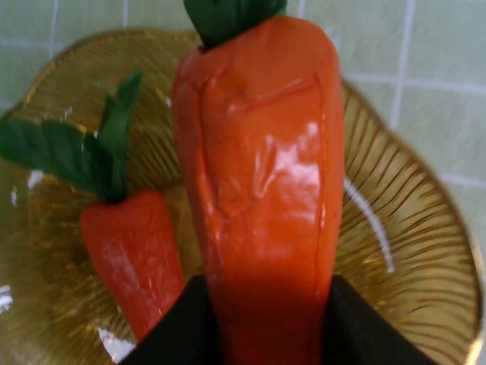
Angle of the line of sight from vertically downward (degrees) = 21°
